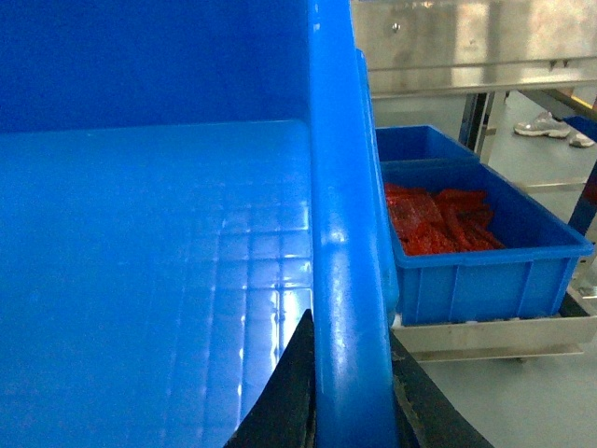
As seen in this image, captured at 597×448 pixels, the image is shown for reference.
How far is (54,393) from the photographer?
0.227 m

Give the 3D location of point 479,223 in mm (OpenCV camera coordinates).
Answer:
(427, -20, 917)

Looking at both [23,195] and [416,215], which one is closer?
[23,195]

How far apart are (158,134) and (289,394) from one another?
0.931 ft

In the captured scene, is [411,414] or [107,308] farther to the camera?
[107,308]

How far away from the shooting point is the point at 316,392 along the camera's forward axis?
0.234 ft

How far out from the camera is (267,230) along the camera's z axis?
0.885 feet

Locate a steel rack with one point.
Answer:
(494, 330)

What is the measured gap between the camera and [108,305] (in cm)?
25.0

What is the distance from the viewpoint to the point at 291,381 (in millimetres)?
71

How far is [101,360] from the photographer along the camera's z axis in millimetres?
233

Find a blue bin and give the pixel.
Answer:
(485, 262)

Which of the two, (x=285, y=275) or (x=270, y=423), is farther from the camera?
(x=285, y=275)

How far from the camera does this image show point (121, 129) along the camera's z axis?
0.308 metres

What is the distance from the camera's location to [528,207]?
829 millimetres

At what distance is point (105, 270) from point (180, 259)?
0.053 m

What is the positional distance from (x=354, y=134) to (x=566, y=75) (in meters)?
0.528

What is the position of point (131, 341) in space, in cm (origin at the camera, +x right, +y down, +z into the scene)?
(-11.2, 7.0, 23.8)

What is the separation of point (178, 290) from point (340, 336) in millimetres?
199
